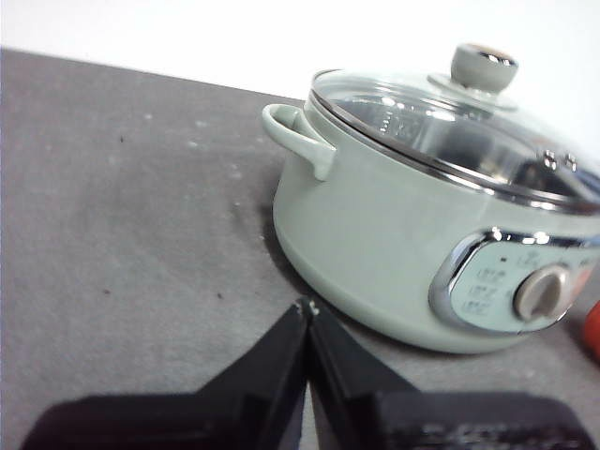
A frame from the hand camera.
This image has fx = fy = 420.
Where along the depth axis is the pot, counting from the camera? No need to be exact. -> 240 mm
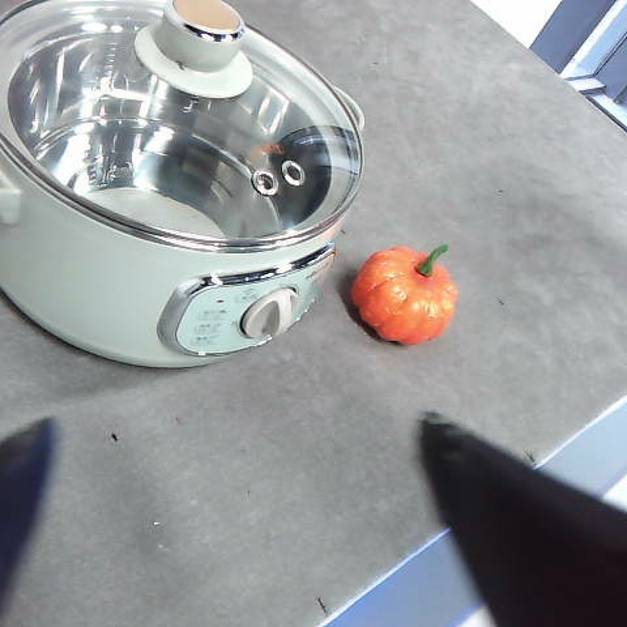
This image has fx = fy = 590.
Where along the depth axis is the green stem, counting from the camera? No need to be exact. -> 477 mm
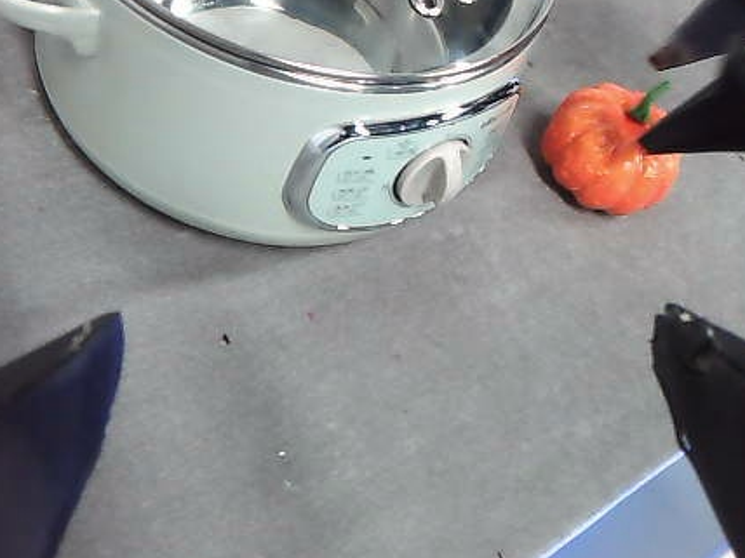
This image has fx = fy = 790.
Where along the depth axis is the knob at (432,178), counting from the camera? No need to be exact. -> 351 mm
